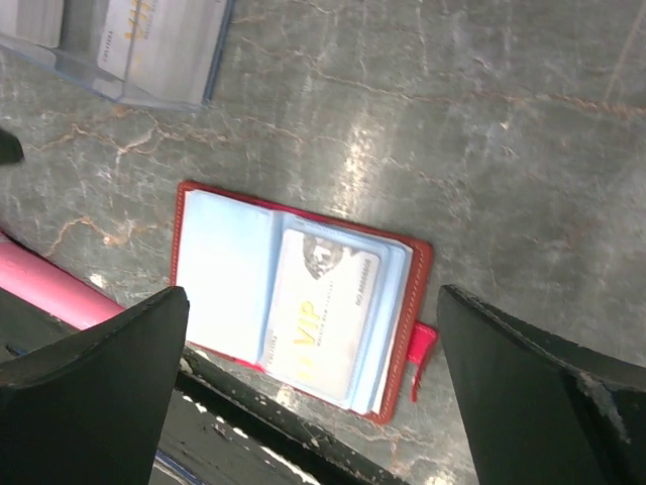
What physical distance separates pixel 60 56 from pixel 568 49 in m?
0.313

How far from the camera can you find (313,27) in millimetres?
221

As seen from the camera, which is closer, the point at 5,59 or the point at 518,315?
the point at 518,315

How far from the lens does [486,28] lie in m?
0.190

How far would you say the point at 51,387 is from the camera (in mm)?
72

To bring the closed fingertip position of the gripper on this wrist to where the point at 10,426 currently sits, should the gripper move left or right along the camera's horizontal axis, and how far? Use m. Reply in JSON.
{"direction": "left", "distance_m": 0.042}

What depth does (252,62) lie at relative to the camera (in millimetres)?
239

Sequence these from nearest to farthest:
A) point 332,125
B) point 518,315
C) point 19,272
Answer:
point 518,315 → point 332,125 → point 19,272

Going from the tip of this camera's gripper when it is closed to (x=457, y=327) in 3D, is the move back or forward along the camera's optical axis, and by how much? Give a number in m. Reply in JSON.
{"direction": "back", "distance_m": 0.018}

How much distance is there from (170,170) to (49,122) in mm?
119

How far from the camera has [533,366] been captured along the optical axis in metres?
0.085

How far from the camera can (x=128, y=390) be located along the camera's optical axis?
102 mm

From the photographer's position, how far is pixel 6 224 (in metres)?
0.359

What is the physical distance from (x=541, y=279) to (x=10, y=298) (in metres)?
0.405

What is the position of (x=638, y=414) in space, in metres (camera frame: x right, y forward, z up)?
(0.042, 0.058, -0.023)

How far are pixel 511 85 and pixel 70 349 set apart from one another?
0.190 m

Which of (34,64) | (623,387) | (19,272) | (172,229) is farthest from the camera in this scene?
(19,272)

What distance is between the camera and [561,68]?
0.592 ft

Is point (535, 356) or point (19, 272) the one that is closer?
point (535, 356)

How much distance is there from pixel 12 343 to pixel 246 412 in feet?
0.782

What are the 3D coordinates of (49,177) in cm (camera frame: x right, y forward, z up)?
(-20.8, 32.6, 5.0)

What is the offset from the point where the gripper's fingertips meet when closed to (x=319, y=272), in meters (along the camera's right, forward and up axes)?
(0.002, 0.081, 0.002)

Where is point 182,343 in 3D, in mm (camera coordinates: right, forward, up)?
(-46, 143, -33)

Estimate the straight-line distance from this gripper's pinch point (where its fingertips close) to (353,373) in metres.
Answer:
0.100

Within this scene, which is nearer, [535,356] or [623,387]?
[623,387]

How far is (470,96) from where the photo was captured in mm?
196

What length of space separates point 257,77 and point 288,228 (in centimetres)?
8.5
